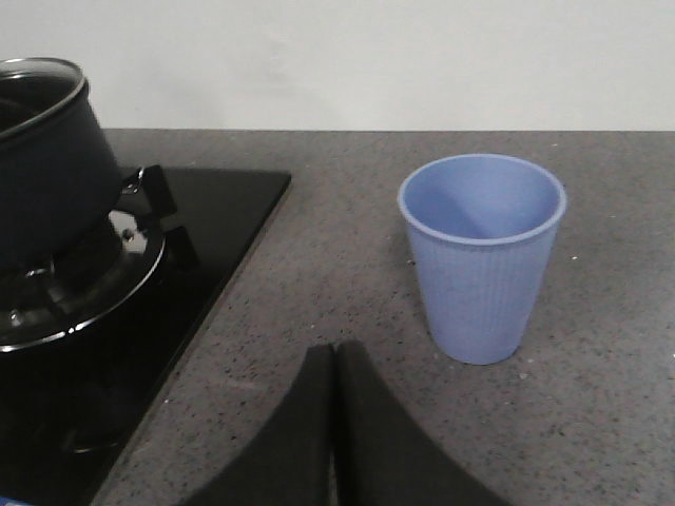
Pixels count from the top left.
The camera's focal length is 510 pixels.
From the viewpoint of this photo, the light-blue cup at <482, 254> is 24.2 centimetres away.
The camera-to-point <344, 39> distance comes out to 52.3 centimetres.
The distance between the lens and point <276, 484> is 6.1 centimetres.
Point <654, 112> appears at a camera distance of 49.5 centimetres.
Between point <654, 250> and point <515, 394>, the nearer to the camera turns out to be point <515, 394>.
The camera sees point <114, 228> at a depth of 44.1 centimetres.
